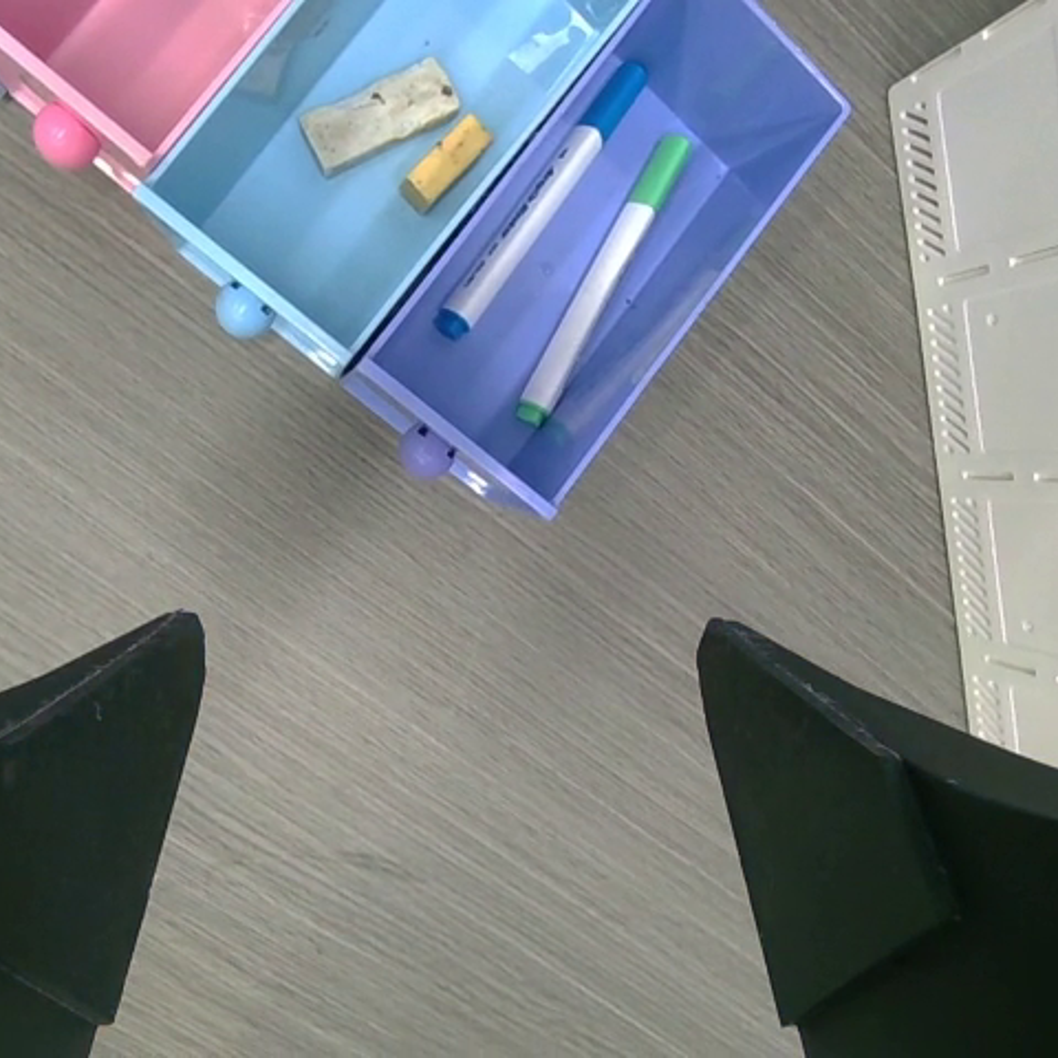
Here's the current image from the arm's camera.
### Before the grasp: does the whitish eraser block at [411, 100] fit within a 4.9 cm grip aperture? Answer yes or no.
Yes

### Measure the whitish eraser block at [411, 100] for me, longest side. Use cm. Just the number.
5.5

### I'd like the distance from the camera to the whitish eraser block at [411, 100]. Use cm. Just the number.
30.0

